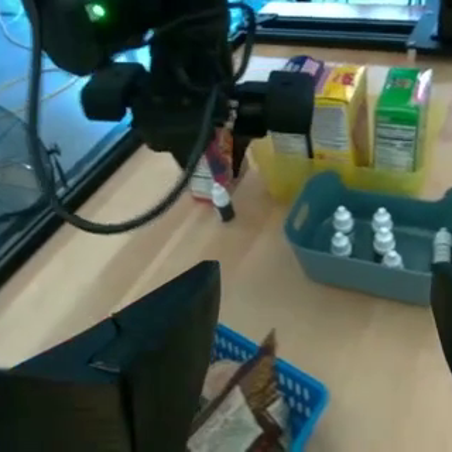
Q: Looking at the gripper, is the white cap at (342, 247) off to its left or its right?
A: Right
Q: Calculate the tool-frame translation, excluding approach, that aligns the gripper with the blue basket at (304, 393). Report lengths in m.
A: Right: 0.004 metres, then down: 0.172 metres
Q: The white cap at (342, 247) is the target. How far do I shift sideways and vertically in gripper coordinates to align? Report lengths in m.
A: Right: 0.041 metres, then down: 0.120 metres
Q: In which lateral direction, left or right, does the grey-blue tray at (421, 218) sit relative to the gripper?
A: Right
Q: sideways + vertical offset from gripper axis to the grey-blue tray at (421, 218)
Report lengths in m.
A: Right: 0.122 metres, then down: 0.109 metres
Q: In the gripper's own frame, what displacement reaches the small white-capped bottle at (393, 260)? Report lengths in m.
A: Right: 0.081 metres, then down: 0.120 metres, then forward: 0.245 metres
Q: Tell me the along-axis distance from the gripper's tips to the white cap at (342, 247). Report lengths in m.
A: 0.268 metres
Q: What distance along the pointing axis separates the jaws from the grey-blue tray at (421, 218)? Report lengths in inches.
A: 12.2 inches
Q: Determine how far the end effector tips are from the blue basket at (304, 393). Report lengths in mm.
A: 229 millimetres
